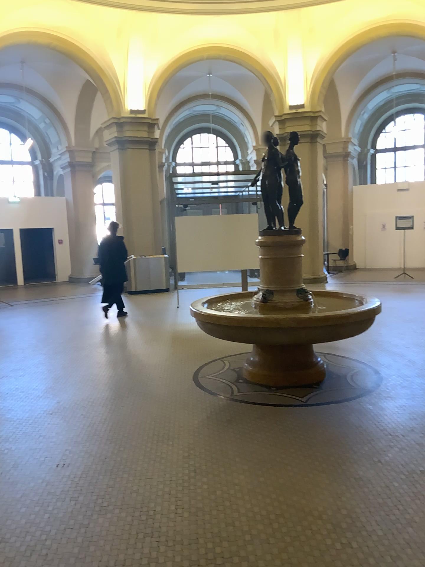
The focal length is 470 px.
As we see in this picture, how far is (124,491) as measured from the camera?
283 centimetres

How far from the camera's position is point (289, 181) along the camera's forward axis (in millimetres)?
4750

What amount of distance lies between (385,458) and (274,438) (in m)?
0.78

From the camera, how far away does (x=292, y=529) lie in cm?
243

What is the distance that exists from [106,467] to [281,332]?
5.82 ft

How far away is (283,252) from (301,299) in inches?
20.0

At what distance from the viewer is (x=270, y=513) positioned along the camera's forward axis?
101 inches

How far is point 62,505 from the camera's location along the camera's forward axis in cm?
272

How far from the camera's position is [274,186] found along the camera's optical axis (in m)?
4.89

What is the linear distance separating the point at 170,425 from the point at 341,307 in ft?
6.15

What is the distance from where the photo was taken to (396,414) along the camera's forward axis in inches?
149

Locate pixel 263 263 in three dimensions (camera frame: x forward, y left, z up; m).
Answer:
(4.94, -0.55, 0.14)

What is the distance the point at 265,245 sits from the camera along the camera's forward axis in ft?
15.9

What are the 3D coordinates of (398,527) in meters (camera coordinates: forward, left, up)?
(2.41, -0.96, -1.28)

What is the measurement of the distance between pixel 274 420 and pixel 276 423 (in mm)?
47

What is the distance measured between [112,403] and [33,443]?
0.87m

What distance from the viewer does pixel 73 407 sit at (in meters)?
4.20

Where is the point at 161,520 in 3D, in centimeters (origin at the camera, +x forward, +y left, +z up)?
(253, 27, -131)
